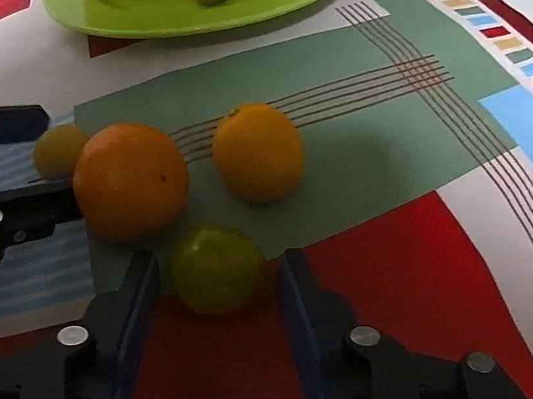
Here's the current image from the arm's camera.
For the orange near (x=130, y=172), the width is 1.5 inches.
The physical width of the big yellow-green fruit near (x=217, y=266) comes out to 1.1 inches.
The big yellow-green fruit near (x=217, y=266) sits 4.3 inches from the camera.
Measured in 3D, the distance from the big yellow-green fruit near (x=217, y=266) to the orange near (x=130, y=172) is 1.5 inches.
